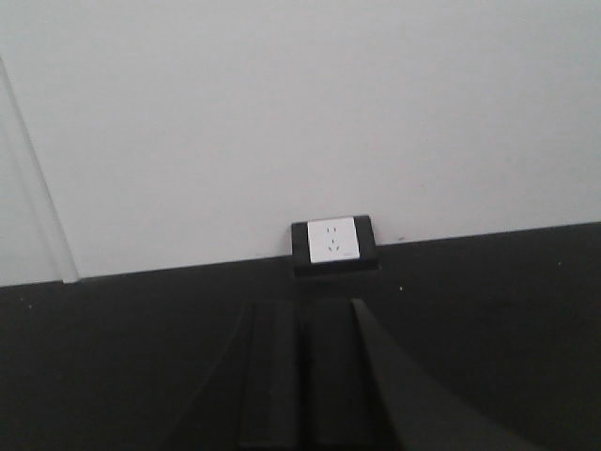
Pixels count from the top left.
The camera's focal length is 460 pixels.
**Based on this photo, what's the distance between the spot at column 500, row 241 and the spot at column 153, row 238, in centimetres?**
63.0

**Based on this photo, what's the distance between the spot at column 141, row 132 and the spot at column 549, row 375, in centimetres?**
69.1

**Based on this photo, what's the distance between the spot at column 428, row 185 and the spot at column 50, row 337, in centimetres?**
67.3

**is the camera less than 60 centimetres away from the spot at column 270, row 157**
No

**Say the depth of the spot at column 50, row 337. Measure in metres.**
0.732

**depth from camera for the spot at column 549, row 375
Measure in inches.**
21.2

